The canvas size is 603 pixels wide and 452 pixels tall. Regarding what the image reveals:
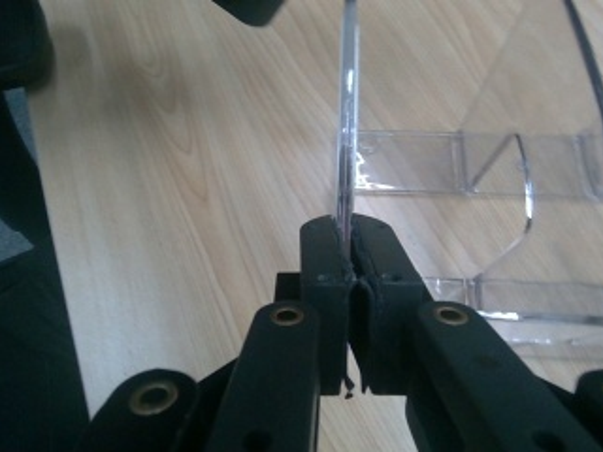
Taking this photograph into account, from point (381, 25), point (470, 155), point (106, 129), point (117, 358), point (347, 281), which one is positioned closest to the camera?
point (347, 281)

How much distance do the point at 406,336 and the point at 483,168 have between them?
0.218 m

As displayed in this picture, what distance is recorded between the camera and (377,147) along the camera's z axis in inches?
10.82

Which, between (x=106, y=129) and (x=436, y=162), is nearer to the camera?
(x=436, y=162)

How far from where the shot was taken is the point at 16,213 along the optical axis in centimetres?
43.1

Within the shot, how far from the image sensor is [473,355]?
61mm

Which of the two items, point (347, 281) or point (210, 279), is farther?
point (210, 279)

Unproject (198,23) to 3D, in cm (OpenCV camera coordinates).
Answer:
(-8.3, -16.4, 33.1)

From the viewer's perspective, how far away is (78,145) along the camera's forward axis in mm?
290

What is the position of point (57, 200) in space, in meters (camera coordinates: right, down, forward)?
(-0.163, -0.017, 0.274)

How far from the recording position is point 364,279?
84 mm

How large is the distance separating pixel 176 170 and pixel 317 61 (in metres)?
0.133

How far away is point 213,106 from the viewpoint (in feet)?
0.974

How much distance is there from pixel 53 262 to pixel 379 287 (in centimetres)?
34.7

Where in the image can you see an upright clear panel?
[345,113]

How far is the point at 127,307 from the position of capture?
9.54 inches

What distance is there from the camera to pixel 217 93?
301mm

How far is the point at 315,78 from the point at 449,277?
0.171 metres
